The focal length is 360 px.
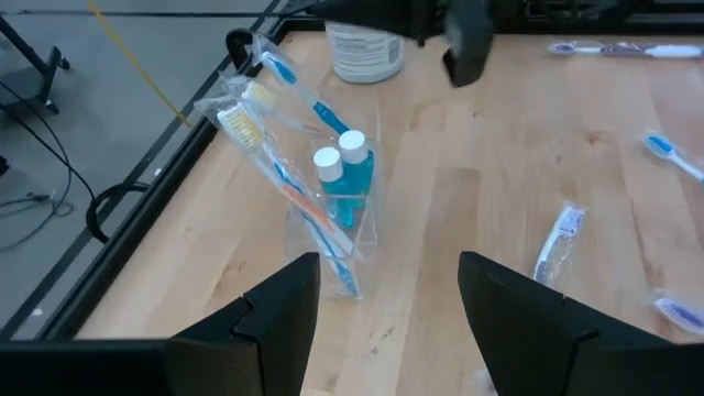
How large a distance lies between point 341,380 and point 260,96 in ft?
0.743

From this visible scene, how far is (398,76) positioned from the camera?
1.657 feet

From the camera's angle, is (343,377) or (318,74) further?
(318,74)

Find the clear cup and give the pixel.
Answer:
(334, 209)

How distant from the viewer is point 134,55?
8.016ft

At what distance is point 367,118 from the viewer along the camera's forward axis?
1.509 ft

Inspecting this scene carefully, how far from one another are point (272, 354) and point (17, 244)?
6.780 feet

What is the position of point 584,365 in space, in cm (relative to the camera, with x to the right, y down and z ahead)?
(3.6, 2.6, 5.6)

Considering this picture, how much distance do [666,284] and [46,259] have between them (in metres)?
1.939

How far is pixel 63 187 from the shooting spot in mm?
1715

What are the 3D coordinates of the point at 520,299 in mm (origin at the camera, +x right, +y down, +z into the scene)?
(34, 20, 73)

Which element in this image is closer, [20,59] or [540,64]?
[540,64]

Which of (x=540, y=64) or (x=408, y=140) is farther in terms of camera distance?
(x=540, y=64)

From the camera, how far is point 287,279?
0.276 ft

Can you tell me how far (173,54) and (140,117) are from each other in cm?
64.2

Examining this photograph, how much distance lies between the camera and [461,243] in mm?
335

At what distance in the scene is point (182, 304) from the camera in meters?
0.335

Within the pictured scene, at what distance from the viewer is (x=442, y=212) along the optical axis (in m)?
0.359
